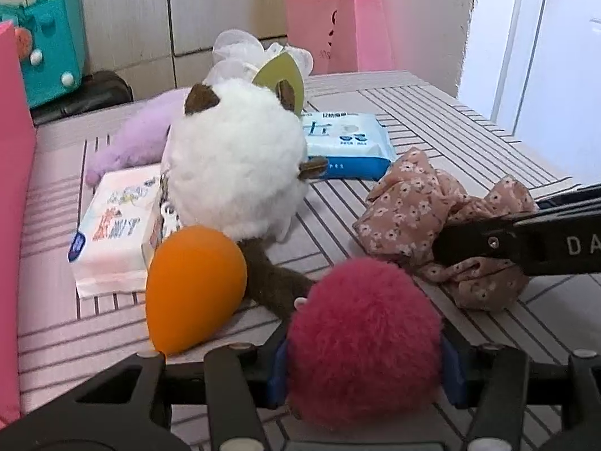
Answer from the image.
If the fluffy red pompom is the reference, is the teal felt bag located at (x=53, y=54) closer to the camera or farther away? Farther
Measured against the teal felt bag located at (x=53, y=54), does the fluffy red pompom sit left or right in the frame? Right
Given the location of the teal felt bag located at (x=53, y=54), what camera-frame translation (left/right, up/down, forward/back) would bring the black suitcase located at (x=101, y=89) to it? Left by 5.7 centimetres, up by 5.0 centimetres and back by 11.5 centimetres
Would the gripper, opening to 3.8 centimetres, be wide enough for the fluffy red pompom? No
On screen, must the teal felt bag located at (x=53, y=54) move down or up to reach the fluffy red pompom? Down
